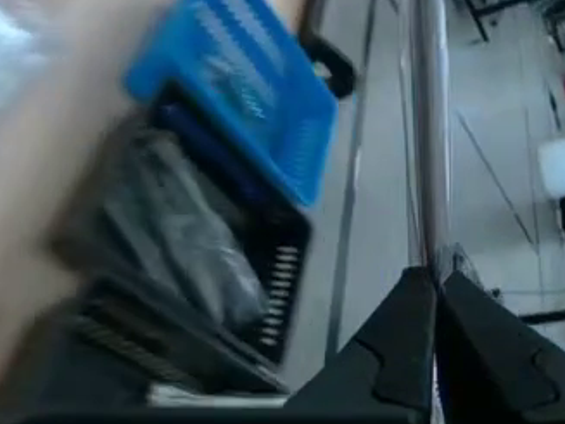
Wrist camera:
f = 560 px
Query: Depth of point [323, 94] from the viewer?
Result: It's roughly 45.7 cm from the lens.
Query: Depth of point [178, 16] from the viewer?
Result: It's roughly 34.9 cm from the lens.
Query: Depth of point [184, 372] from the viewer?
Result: It's roughly 33.7 cm from the lens.
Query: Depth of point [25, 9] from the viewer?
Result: It's roughly 31.5 cm from the lens.
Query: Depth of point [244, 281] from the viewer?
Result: It's roughly 36.4 cm from the lens.
